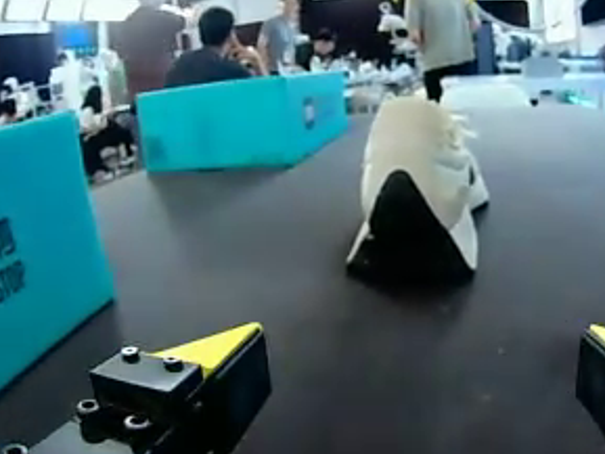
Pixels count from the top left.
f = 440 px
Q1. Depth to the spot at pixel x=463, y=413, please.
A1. 17.4 centimetres

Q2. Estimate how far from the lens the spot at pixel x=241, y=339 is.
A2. 10.3 centimetres

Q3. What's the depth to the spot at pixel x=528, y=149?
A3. 61.9 centimetres

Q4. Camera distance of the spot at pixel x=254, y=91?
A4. 66.3 centimetres

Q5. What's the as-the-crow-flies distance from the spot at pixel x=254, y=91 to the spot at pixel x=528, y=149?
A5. 44.2 centimetres

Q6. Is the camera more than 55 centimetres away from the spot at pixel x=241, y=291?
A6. no

